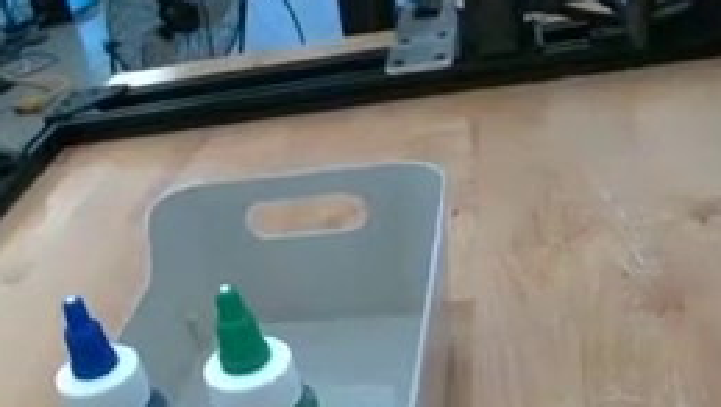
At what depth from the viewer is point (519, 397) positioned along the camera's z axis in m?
0.390

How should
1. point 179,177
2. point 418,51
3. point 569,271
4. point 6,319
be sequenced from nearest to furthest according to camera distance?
point 569,271, point 6,319, point 179,177, point 418,51

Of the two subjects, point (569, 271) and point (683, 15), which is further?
point (569, 271)

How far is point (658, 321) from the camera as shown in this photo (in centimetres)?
42.2

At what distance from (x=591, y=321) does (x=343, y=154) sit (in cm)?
28.1

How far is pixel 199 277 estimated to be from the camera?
46.2 cm

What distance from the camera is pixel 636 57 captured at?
0.707 meters

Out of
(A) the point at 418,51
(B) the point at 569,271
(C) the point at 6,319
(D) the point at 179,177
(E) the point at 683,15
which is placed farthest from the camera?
(A) the point at 418,51

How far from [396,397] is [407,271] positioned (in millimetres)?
65

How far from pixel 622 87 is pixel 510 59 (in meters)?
0.090

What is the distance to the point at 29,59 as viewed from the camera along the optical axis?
4050 millimetres

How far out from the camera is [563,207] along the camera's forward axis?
537 mm

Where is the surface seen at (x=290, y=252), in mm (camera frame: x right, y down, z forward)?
(-35, 25, 451)

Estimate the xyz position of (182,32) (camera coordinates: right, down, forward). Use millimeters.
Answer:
(-661, -622, 3371)

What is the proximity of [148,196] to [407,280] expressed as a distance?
11.51 inches

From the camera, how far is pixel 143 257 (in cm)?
57.8

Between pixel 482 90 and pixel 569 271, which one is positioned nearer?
pixel 569 271

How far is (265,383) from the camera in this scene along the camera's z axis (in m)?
0.255

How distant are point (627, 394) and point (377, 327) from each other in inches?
5.02

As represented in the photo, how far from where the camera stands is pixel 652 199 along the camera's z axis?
525 millimetres

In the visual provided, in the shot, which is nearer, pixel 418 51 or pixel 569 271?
pixel 569 271

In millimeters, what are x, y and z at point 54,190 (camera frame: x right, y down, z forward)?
(-248, -10, 717)

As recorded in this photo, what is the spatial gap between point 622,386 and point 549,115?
30.6cm
